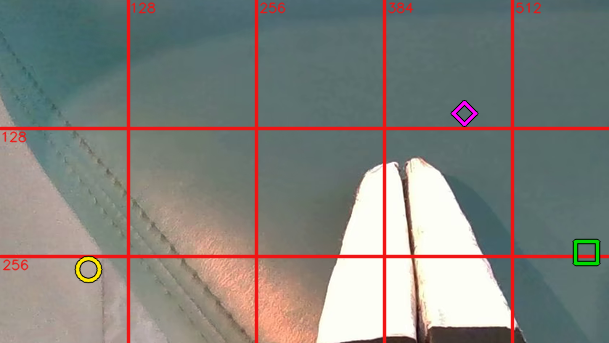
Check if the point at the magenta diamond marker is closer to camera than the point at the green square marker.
no
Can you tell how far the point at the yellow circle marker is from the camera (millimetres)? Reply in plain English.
The depth is 728 millimetres.
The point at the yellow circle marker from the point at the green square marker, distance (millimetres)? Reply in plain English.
I'd say 728 millimetres.
